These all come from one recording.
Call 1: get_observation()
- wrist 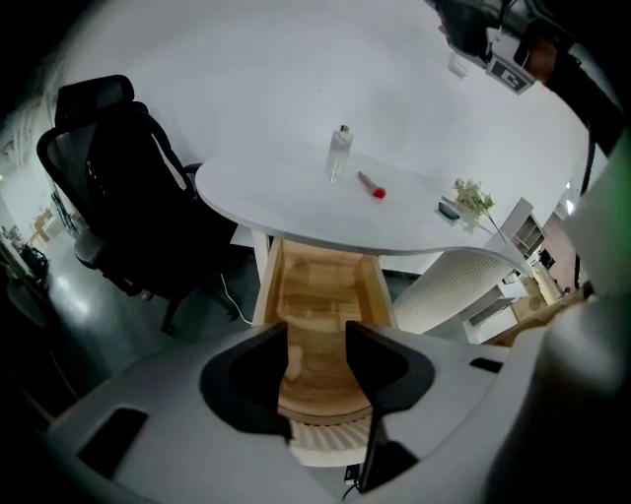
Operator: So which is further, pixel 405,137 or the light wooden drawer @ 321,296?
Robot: pixel 405,137
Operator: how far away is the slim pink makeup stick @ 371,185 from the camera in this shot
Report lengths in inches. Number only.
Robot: 9.2
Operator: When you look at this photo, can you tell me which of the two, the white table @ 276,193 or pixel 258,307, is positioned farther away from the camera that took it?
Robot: pixel 258,307
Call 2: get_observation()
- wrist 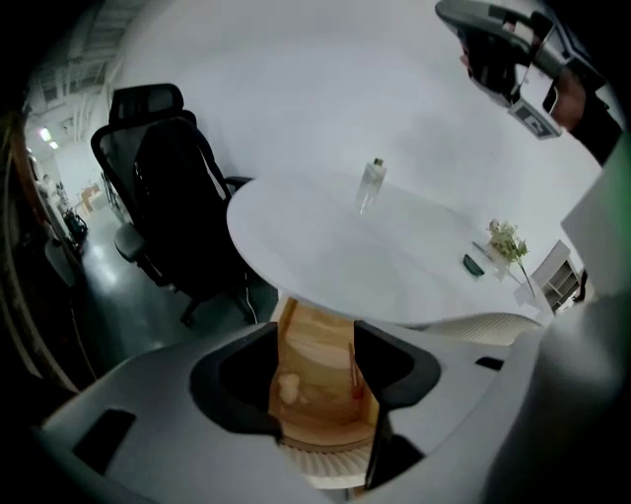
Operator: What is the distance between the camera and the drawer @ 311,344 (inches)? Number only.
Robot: 12.4
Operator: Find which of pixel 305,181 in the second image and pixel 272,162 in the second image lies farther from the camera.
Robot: pixel 272,162 in the second image
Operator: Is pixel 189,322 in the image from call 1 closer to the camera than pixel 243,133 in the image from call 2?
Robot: No
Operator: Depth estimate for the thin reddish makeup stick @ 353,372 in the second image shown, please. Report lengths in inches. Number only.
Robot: 10.7
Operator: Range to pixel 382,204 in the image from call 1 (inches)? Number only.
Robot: 8.1
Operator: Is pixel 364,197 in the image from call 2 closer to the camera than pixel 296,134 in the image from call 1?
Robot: Yes
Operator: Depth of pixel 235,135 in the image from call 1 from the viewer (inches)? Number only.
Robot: 20.2
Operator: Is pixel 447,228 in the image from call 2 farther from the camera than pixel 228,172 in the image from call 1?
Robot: Yes
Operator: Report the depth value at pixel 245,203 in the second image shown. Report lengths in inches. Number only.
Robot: 10.4
